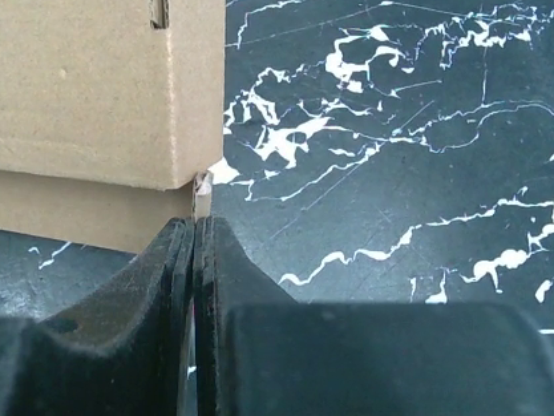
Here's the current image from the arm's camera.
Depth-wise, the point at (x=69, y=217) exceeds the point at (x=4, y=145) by 26 mm.
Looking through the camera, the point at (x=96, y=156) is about 131 mm away.
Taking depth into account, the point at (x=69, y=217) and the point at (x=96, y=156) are 43 mm apart.
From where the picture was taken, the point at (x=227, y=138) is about 244 mm away.
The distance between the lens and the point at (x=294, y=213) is 243 mm.
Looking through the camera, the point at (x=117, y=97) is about 125 mm away.
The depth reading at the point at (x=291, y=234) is 240 mm.
